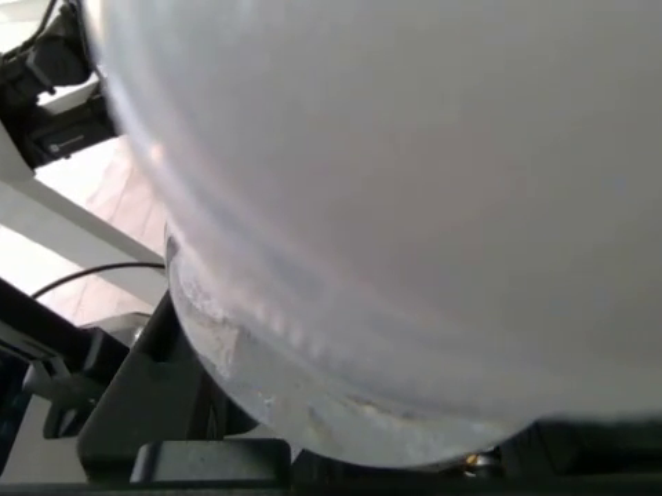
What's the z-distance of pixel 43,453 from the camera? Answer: about 39 cm
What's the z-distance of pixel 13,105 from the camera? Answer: about 45 cm
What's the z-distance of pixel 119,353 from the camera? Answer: about 35 cm
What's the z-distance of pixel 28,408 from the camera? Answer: about 43 cm
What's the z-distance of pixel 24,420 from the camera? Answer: about 42 cm
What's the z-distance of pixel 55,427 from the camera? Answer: about 40 cm
